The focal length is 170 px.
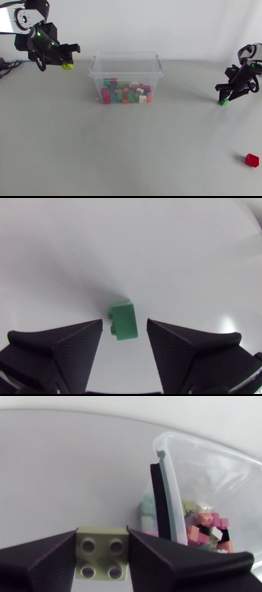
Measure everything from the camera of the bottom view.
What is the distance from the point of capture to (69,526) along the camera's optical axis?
29.7 centimetres

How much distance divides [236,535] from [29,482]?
535 millimetres

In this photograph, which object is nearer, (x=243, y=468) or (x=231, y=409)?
(x=243, y=468)

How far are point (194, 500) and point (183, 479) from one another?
9.5cm

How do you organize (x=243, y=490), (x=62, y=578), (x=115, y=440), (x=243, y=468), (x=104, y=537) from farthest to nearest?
1. (x=115, y=440)
2. (x=243, y=490)
3. (x=243, y=468)
4. (x=104, y=537)
5. (x=62, y=578)

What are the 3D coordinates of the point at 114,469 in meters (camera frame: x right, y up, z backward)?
(-0.037, 0.056, -0.387)

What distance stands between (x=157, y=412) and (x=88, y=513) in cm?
37.3

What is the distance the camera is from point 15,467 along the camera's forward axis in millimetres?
313

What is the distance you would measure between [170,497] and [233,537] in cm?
34.9

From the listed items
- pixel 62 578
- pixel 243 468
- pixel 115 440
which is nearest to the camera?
pixel 62 578

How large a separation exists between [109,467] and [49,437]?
0.563ft

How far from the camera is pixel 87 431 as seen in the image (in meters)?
0.420

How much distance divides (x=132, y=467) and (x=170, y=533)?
26.1 centimetres

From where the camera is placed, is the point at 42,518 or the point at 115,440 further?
the point at 115,440

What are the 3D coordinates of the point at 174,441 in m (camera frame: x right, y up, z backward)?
(0.062, 0.070, -0.225)

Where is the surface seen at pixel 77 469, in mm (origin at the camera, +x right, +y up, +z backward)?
(-115, 52, -357)

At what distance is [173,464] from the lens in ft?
0.865

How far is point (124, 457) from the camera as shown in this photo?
1.350 ft

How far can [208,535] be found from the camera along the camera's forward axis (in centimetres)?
34.4

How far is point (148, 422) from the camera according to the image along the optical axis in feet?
1.687

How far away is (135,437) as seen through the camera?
1.510 ft

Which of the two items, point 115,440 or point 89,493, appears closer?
point 89,493

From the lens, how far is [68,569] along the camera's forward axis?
0.081m
